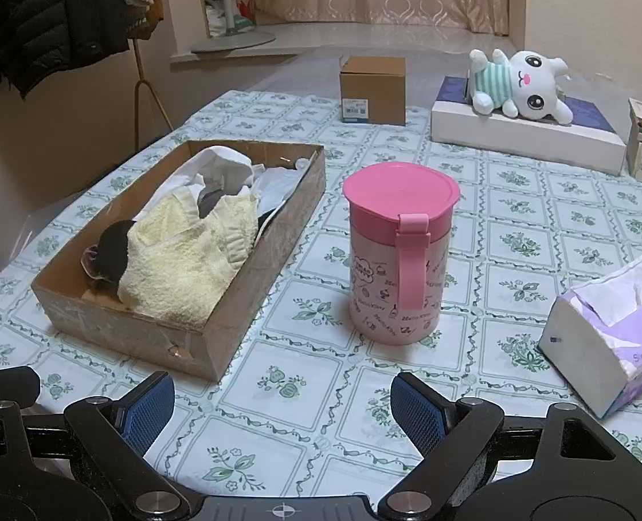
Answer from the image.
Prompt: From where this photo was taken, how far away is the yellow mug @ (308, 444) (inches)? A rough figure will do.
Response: no yellow mug in this image

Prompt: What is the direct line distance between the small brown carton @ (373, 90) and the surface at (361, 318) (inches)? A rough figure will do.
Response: around 21 in

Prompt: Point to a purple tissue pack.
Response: (622, 333)

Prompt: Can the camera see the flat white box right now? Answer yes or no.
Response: yes

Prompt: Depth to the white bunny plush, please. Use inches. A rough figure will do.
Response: around 24 in

